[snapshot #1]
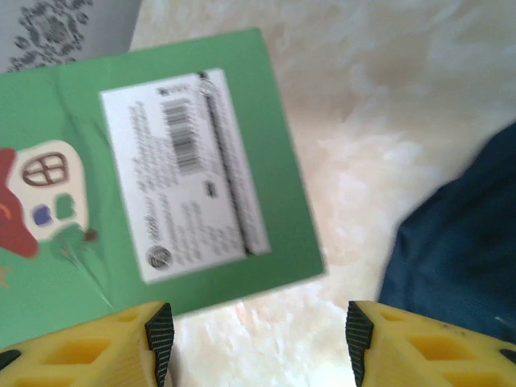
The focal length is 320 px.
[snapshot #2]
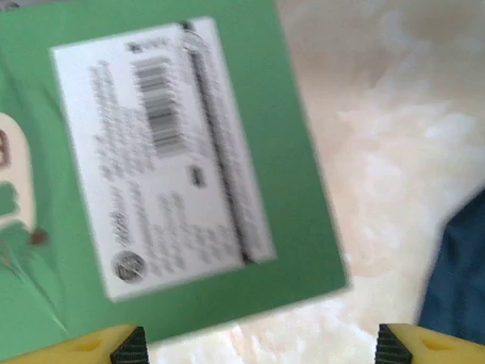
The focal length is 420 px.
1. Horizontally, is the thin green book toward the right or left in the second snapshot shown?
left
